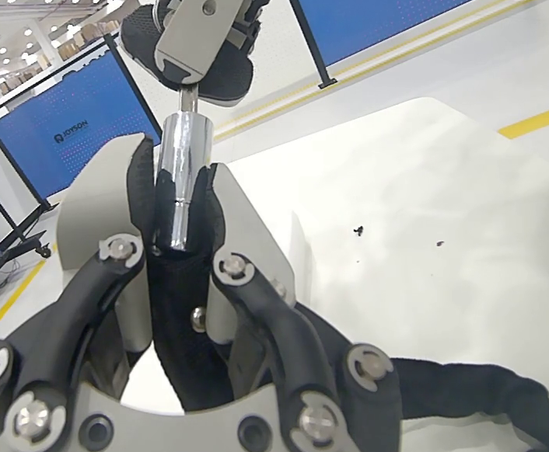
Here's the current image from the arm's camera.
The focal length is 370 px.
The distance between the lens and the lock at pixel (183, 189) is 0.12 m.
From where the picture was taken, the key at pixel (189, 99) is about 0.13 m away.
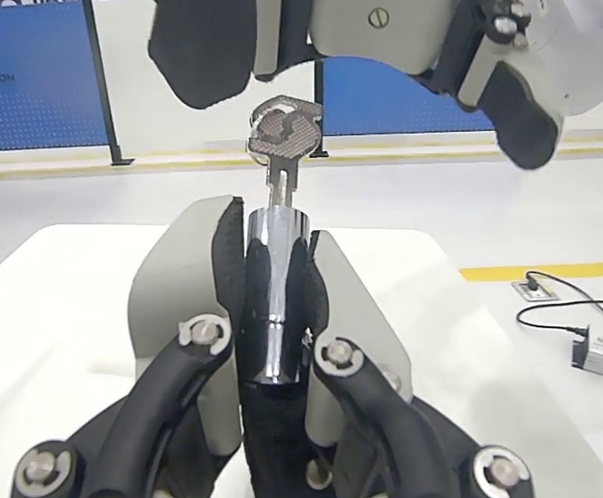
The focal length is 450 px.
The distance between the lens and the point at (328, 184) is 2.62 m.
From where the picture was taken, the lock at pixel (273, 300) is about 0.11 m away.
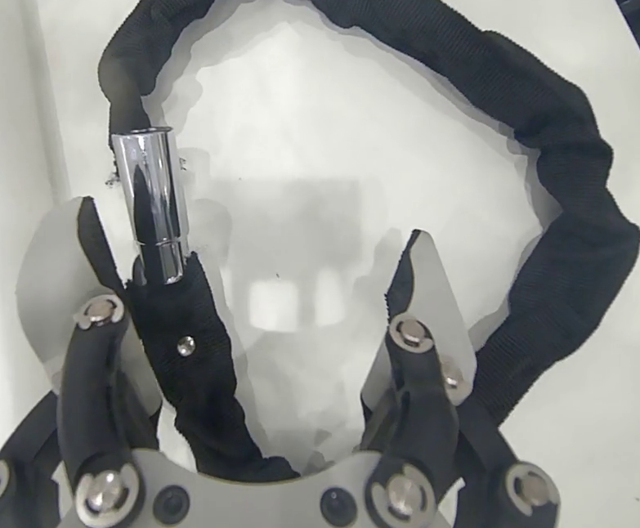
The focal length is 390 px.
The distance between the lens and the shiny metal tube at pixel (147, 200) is 0.11 m.
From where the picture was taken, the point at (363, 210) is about 0.15 m away.
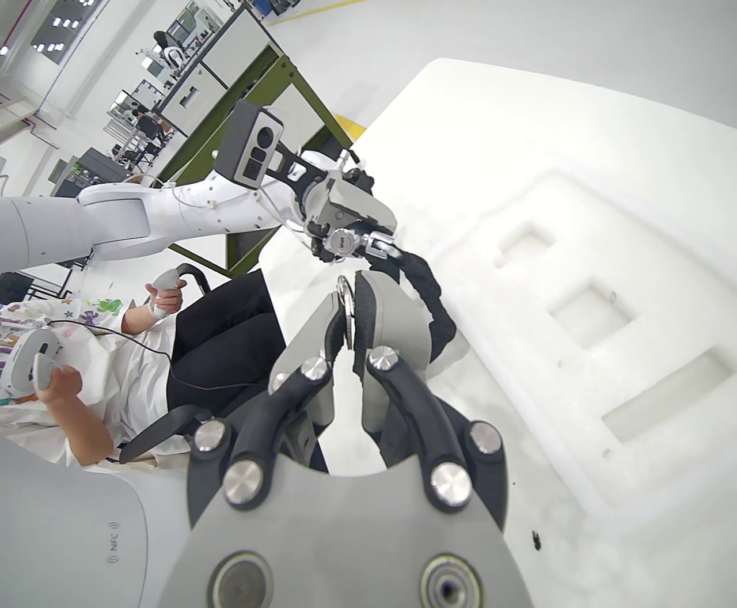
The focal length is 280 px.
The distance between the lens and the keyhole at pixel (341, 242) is 0.23 m.
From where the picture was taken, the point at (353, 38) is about 2.85 m away.
